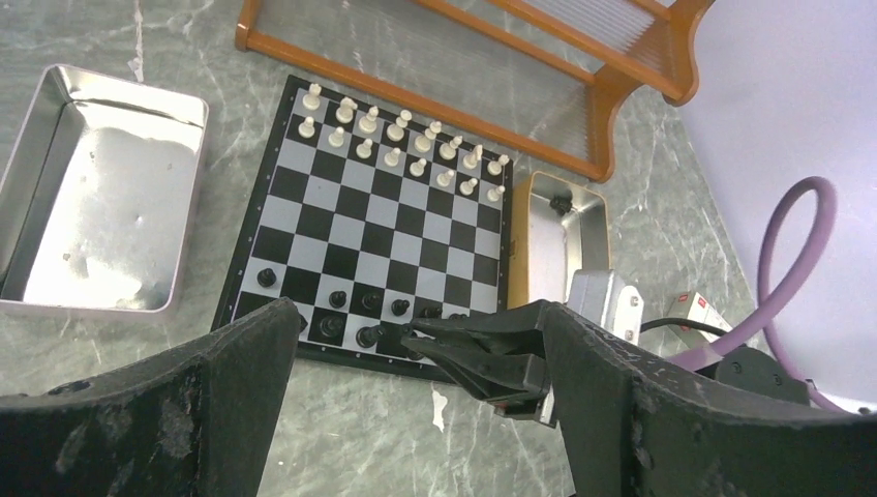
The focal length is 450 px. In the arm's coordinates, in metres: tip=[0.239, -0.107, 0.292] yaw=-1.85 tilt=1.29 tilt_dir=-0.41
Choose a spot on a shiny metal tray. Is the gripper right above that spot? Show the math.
Shiny metal tray: at (98, 186)
Where the gripper would land: (288, 377)
Offset right in the image: about -0.176 m
Offset up in the image: about 0.145 m
Image right, in the arm's axes = (cos(yaw), sin(yaw)) = (cos(-1.85), sin(-1.85)) = (-0.276, -0.961)
Image up, in the arm's axes = (-sin(yaw), cos(yaw)) = (0.961, -0.276)
Move = offset right * image right + offset up * image up = -0.176 * (-0.276, -0.961) + 0.145 * (0.961, -0.276) = (0.188, 0.129) m
Goal = tip + move = (0.239, -0.107) + (0.188, 0.129) = (0.427, 0.022) m
Length of the move = sqrt(0.188^2 + 0.129^2) = 0.228 m
Lined up (within 0.02 m)? 0.228 >= 0.02, so no
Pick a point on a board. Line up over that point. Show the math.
Board: at (357, 230)
Where the gripper would land: (288, 377)
Offset right in the image: about 0.045 m
Offset up in the image: about 0.144 m
Image right, in the arm's axes = (cos(yaw), sin(yaw)) = (cos(-1.85), sin(-1.85)) = (-0.276, -0.961)
Image up, in the arm's axes = (-sin(yaw), cos(yaw)) = (0.961, -0.276)
Move = offset right * image right + offset up * image up = 0.045 * (-0.276, -0.961) + 0.144 * (0.961, -0.276) = (0.126, -0.083) m
Goal = tip + move = (0.239, -0.107) + (0.126, -0.083) = (0.365, -0.190) m
Length of the move = sqrt(0.126^2 + (-0.083)^2) = 0.151 m
Already lined up (within 0.02 m)? 0.151 >= 0.02, so no
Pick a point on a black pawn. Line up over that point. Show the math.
Black pawn: at (266, 279)
Where the gripper would land: (288, 377)
Offset right in the image: about -0.033 m
Offset up in the image: about 0.079 m
Image right, in the arm's axes = (cos(yaw), sin(yaw)) = (cos(-1.85), sin(-1.85)) = (-0.276, -0.961)
Image up, in the arm's axes = (-sin(yaw), cos(yaw)) = (0.961, -0.276)
Move = offset right * image right + offset up * image up = -0.033 * (-0.276, -0.961) + 0.079 * (0.961, -0.276) = (0.085, 0.010) m
Goal = tip + move = (0.239, -0.107) + (0.085, 0.010) = (0.324, -0.097) m
Length of the move = sqrt(0.085^2 + 0.010^2) = 0.086 m
Already lined up (within 0.02 m)? 0.086 >= 0.02, so no
